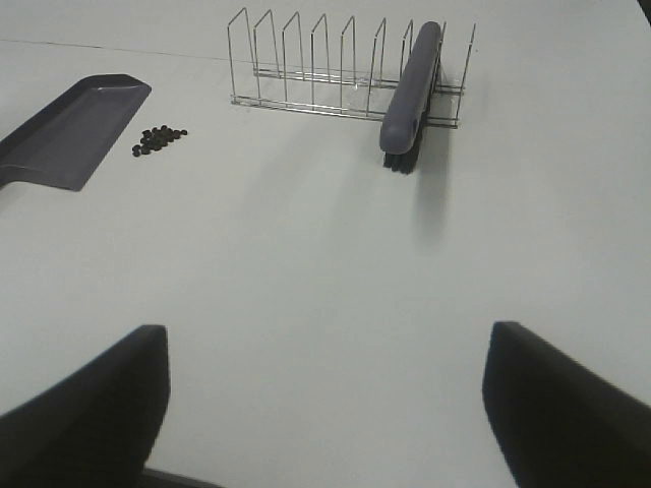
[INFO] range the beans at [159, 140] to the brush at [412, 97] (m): 0.313
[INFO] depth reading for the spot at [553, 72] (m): 0.724
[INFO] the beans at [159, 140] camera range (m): 0.613
